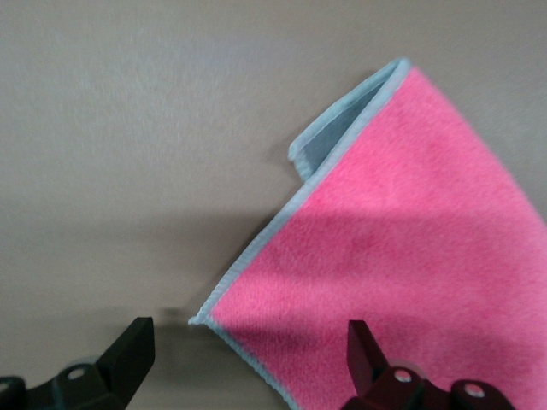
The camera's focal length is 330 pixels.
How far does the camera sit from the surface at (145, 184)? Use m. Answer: 0.159
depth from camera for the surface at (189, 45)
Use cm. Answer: 15.4
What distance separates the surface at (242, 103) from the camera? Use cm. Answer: 15.8
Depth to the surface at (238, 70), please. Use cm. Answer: 15.6
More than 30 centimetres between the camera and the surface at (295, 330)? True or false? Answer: False.
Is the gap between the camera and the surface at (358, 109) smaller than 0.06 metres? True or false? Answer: False.
